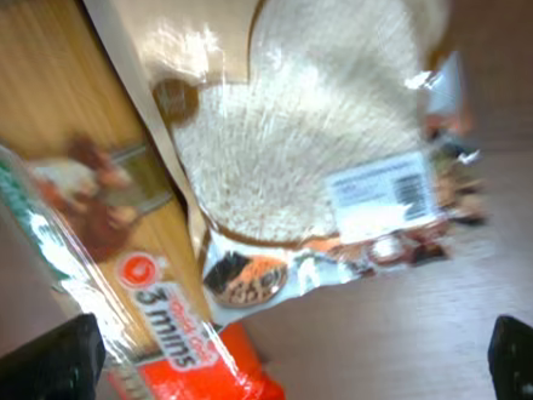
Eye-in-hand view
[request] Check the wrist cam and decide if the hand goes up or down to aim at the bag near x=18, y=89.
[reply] Up.
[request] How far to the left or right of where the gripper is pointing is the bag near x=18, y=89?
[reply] 12.1 cm left.
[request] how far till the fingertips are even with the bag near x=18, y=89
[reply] 9.9 cm.
